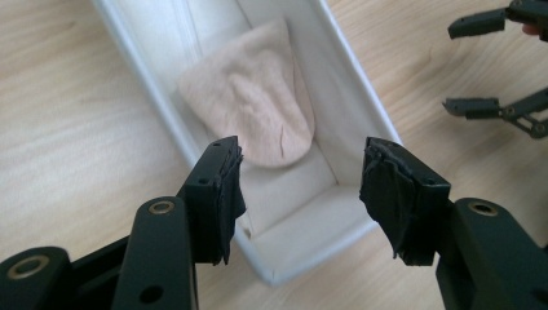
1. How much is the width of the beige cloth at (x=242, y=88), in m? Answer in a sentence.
The beige cloth at (x=242, y=88) is approximately 0.079 meters in width.
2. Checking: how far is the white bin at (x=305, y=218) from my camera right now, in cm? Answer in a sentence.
Looking through the camera, the white bin at (x=305, y=218) is about 20.9 centimeters away.
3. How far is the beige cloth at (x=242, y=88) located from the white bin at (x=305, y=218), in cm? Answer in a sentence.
The segment joining the beige cloth at (x=242, y=88) and the white bin at (x=305, y=218) has a length of 10.5 centimeters.
